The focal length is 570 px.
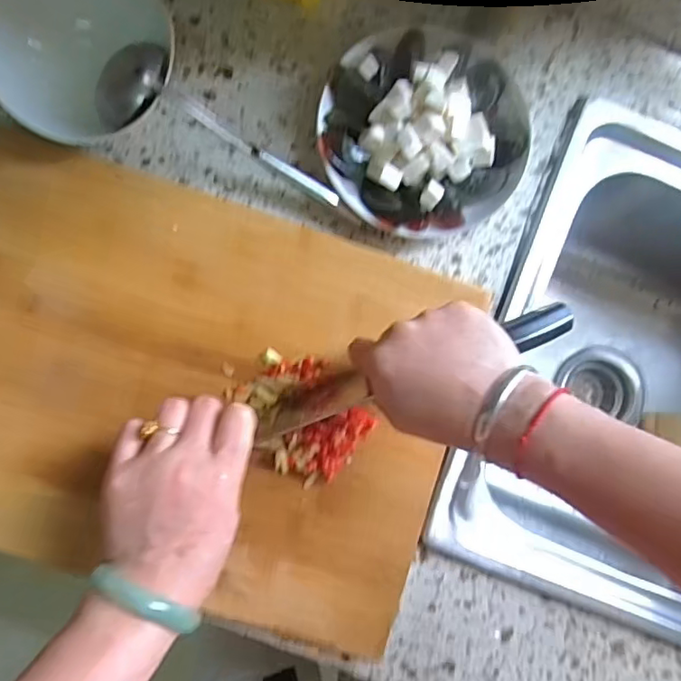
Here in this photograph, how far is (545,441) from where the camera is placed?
29.4 cm

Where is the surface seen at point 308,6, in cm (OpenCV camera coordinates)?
(-2.5, -25.5, 43.6)

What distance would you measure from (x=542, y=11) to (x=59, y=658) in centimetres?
57.7

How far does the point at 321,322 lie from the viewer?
436mm

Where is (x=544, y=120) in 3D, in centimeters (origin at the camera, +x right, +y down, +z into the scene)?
(17.2, -18.6, 48.3)

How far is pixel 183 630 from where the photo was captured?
0.32 meters

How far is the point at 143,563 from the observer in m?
0.31

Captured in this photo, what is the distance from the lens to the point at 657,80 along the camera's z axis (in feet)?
1.62

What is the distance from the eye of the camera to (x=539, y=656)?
1.497ft

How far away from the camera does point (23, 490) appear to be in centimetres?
40.8

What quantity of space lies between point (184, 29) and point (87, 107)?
0.11 m

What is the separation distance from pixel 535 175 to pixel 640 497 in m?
0.30

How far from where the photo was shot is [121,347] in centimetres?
41.6

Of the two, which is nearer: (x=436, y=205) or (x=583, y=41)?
(x=436, y=205)

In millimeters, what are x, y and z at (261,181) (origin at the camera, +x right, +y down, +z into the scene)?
(-64, -128, 462)

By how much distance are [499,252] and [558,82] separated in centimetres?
15.6

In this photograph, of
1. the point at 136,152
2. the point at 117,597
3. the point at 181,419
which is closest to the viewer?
the point at 117,597

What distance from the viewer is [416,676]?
1.465ft

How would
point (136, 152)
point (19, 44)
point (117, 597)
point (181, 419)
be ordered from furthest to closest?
point (136, 152) > point (19, 44) > point (181, 419) > point (117, 597)

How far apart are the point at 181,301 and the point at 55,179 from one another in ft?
0.43

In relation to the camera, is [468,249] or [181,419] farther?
[468,249]

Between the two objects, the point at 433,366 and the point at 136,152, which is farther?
the point at 136,152

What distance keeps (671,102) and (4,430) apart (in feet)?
1.95
